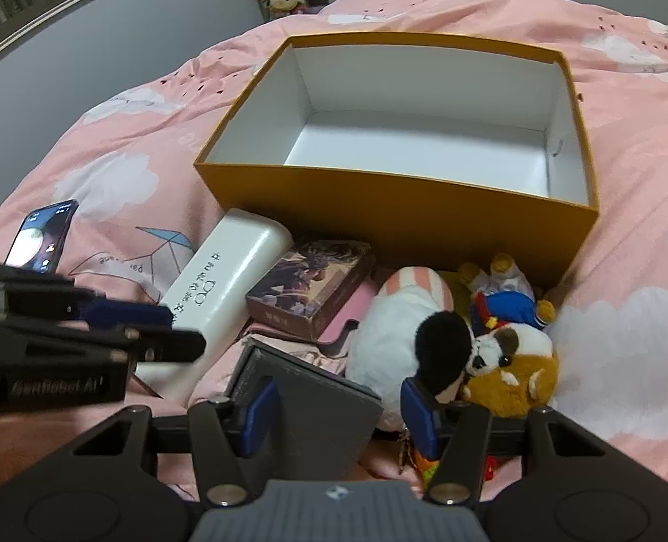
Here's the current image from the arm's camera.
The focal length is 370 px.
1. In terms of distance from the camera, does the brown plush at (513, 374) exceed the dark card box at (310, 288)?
No.
